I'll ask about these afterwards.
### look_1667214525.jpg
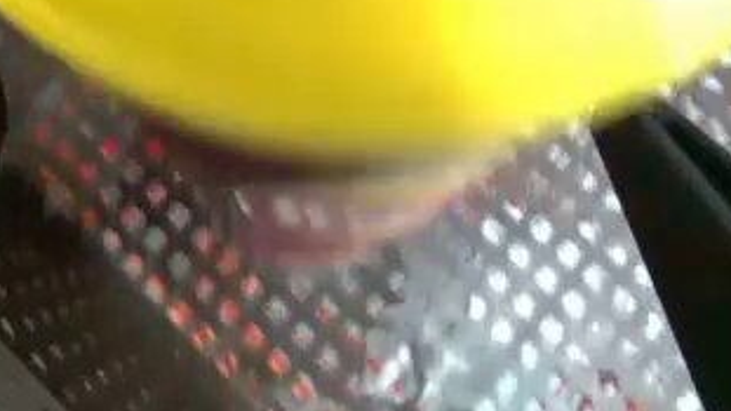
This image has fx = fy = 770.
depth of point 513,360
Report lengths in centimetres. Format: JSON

{"value_cm": 28.5}

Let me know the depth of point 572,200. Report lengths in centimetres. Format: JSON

{"value_cm": 29.4}

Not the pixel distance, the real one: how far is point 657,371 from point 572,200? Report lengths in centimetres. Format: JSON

{"value_cm": 6.4}

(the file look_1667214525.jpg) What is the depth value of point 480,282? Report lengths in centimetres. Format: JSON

{"value_cm": 28.5}

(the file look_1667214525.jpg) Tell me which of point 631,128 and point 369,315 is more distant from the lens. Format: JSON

{"value": "point 369,315"}

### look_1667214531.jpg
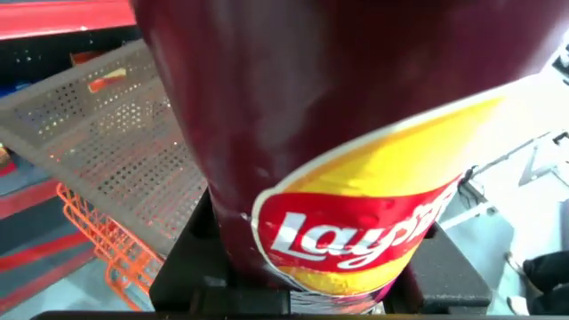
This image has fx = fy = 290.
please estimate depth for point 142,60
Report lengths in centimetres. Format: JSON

{"value_cm": 53.2}

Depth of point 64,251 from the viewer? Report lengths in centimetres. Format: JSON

{"value_cm": 93.0}

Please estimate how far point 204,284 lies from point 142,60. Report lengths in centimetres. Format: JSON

{"value_cm": 55.8}

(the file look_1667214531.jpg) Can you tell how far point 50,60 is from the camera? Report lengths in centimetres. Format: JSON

{"value_cm": 66.7}

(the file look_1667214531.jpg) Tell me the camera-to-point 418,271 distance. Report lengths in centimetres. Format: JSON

{"value_cm": 7.6}

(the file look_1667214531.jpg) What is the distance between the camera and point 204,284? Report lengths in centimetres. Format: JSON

{"value_cm": 7.3}

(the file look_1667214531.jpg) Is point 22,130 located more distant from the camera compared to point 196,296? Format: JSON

{"value": true}

